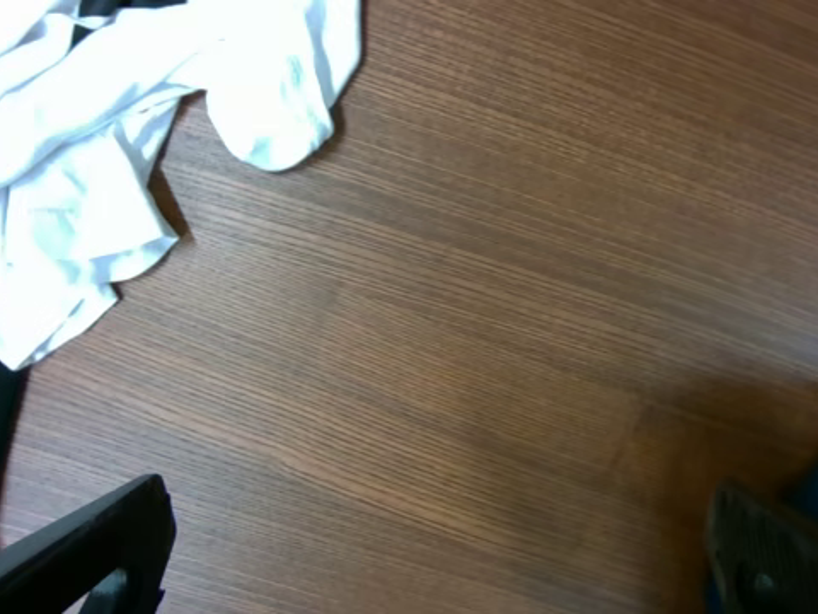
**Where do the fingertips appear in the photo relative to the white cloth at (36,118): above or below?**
below

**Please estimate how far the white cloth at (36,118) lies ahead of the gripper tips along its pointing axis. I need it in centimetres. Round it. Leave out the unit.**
17

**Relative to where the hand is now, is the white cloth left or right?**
left

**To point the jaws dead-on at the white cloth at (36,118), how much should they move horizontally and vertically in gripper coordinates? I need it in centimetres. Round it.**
left: 17, then up: 4

